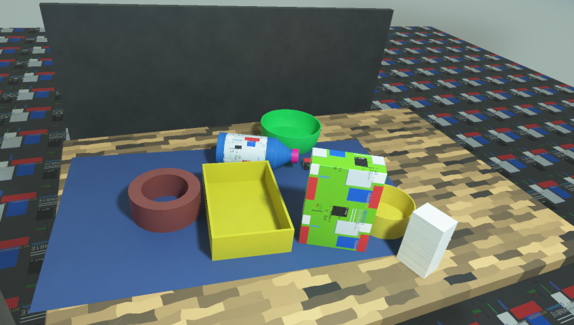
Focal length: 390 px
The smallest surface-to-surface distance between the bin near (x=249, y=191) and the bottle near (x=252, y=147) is 13 mm.
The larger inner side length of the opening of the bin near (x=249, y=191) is 187 mm.
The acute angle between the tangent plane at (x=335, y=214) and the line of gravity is 0 deg.
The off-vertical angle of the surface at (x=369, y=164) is 90 deg.
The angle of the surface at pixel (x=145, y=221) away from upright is 0 deg.
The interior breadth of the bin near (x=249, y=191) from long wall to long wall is 117 mm.
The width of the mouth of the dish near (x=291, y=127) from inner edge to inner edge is 133 mm.
